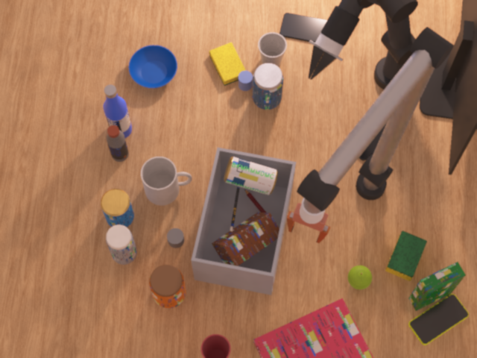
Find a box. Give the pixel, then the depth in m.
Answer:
(247, 239), 2.298 m

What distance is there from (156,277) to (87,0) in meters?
0.896

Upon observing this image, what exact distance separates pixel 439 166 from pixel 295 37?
0.542 m

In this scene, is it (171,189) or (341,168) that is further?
(171,189)

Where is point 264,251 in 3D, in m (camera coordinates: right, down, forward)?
(0.066, 0.187, 2.435)

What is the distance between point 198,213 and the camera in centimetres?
247.8

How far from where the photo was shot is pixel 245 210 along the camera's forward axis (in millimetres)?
2477

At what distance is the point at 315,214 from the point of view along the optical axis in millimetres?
1972

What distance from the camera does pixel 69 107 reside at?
2594 millimetres

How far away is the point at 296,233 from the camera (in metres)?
2.456

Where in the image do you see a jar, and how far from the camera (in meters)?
(168,286), 2.286 meters

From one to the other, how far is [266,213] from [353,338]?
373 millimetres

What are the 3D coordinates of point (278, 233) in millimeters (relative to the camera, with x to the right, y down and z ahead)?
(98, 135, 2326)

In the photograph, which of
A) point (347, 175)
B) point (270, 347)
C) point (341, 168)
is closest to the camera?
point (341, 168)

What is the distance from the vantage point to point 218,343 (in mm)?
2300

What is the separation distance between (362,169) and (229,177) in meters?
0.344

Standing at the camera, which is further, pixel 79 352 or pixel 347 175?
pixel 347 175

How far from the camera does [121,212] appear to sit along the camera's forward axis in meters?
2.363

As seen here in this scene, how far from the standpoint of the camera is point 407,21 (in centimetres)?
228.0
